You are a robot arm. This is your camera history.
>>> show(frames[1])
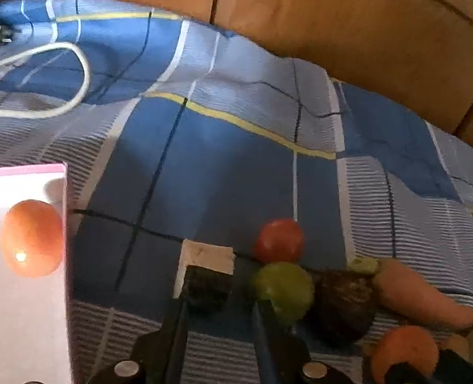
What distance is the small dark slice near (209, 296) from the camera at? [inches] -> 5 inches
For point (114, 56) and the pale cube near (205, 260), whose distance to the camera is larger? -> Point (114, 56)
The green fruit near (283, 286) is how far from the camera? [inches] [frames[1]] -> 6 inches
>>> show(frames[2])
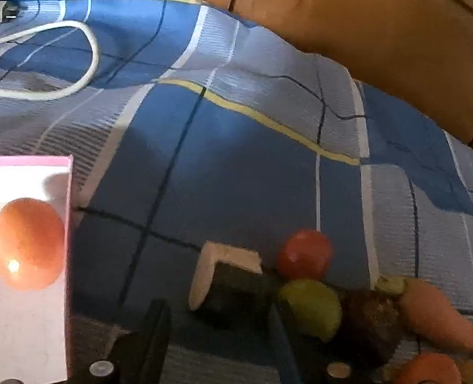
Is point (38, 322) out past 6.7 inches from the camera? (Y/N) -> N
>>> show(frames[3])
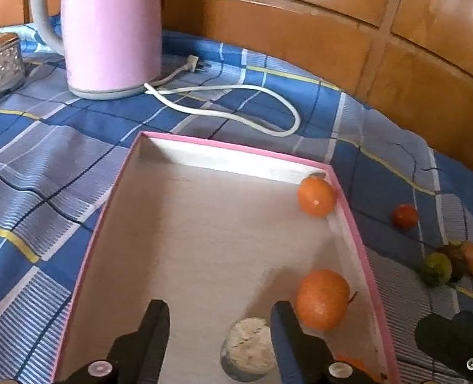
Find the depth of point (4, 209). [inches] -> 9 inches
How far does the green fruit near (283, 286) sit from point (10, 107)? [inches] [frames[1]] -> 10 inches
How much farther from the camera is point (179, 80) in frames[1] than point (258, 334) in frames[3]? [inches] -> 4 inches
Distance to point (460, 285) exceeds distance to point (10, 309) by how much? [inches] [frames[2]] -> 4 inches
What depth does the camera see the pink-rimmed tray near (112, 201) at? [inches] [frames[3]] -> 8 inches
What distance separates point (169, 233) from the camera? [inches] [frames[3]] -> 9 inches
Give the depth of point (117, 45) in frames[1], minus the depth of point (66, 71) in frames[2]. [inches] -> 4 inches
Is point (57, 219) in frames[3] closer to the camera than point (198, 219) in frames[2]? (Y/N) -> N
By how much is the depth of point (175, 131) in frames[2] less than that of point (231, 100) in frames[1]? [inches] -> 2 inches
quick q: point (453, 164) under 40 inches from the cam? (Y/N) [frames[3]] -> Y
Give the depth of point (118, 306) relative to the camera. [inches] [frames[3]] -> 7 inches
